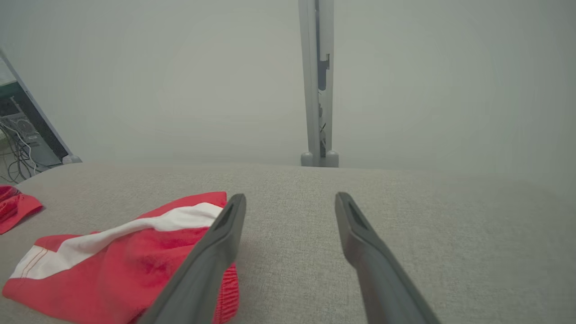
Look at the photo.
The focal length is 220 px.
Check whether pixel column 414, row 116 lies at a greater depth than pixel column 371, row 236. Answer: Yes
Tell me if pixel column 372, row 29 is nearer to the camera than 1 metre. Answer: Yes
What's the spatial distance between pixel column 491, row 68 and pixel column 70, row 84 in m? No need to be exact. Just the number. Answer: 1.18
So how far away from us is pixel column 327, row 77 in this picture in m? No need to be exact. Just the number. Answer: 0.56
